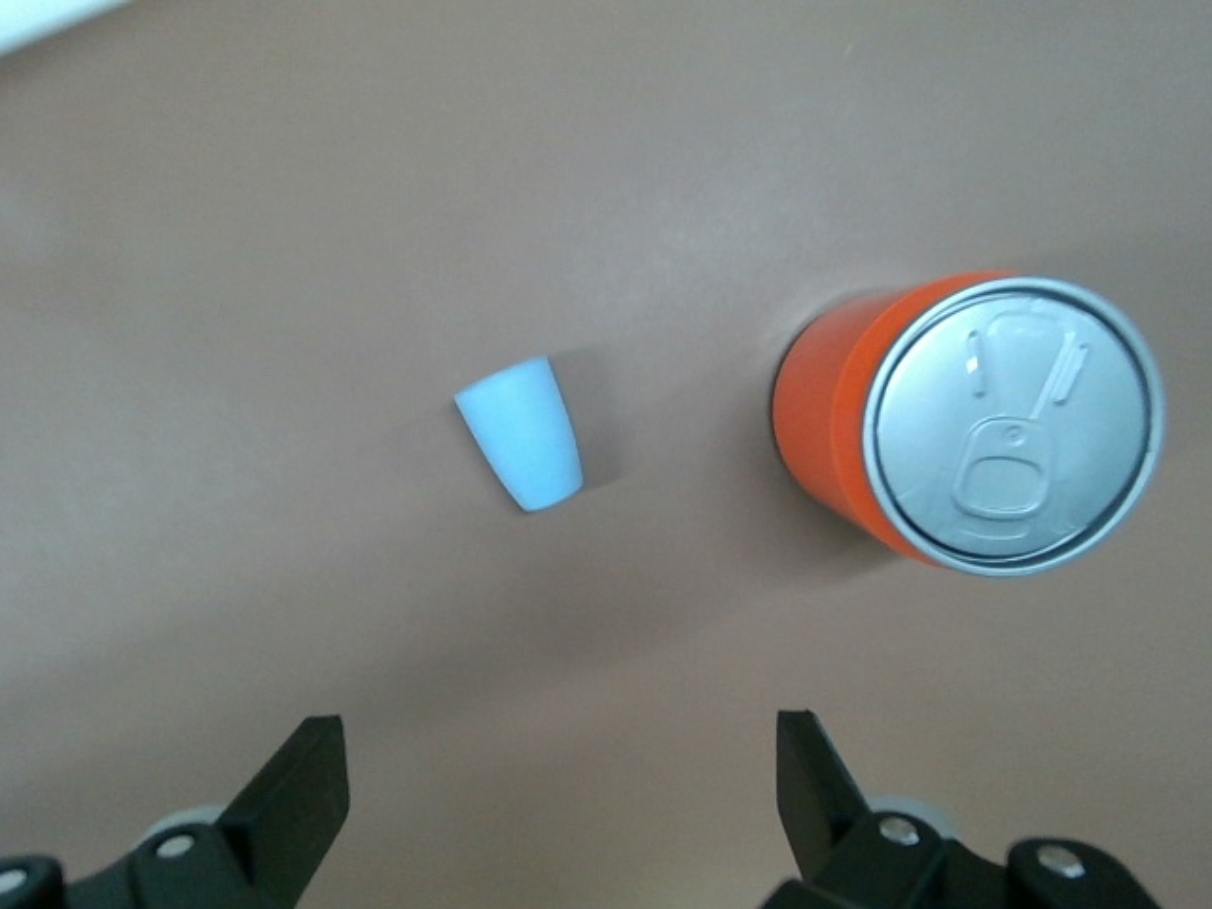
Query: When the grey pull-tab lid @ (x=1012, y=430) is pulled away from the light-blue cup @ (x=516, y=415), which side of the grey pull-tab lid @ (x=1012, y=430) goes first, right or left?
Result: right
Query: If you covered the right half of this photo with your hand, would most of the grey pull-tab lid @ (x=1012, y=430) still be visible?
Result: no
